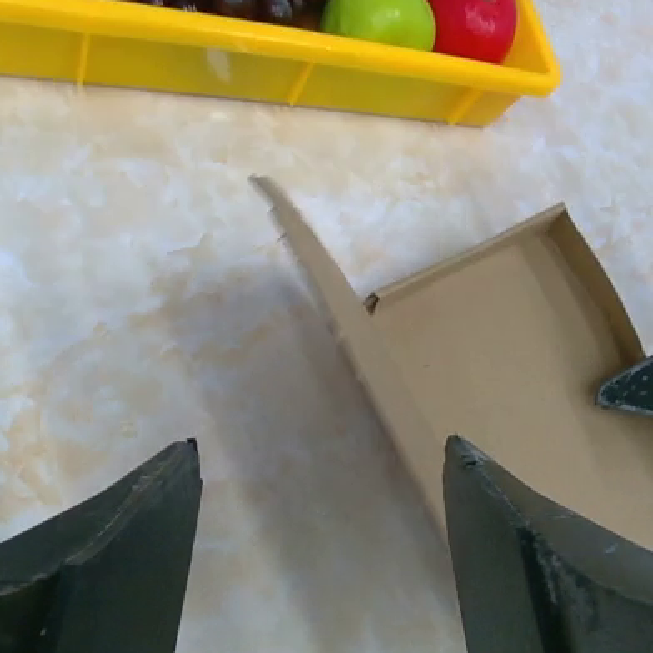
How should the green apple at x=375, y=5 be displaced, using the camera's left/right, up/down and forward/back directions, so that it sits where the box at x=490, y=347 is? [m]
0.070 metres right; 0.201 metres down; 0.011 metres forward
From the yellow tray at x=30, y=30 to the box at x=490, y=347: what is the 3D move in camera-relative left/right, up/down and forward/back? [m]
0.240 metres right; 0.147 metres down; 0.086 metres forward
